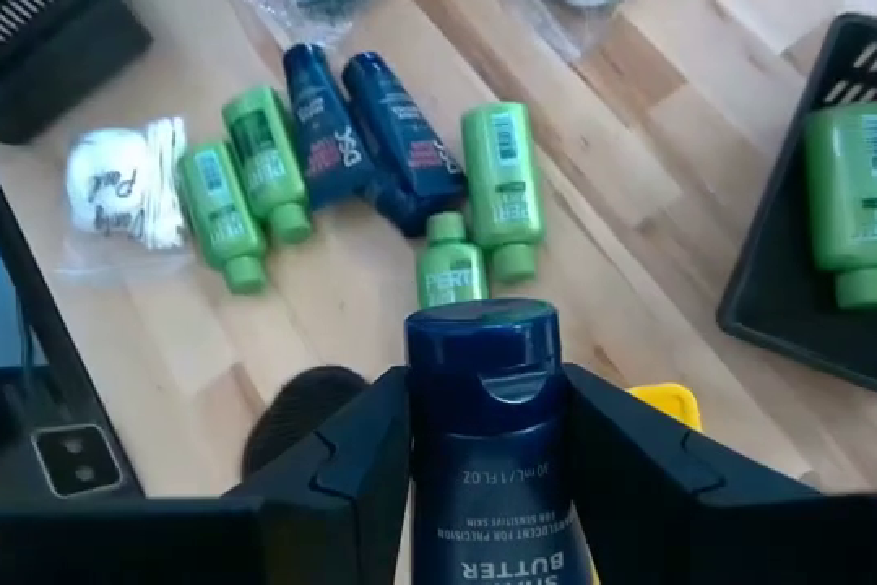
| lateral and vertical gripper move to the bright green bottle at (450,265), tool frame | left 0.006 meters, down 0.029 meters |
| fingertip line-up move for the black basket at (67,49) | left 0.254 meters, up 0.084 meters |
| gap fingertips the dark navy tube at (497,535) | 0.032 meters |
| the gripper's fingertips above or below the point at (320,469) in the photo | above |
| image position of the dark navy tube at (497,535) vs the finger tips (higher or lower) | lower |
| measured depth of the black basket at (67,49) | 0.339 meters |
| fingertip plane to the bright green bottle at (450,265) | 0.170 meters |
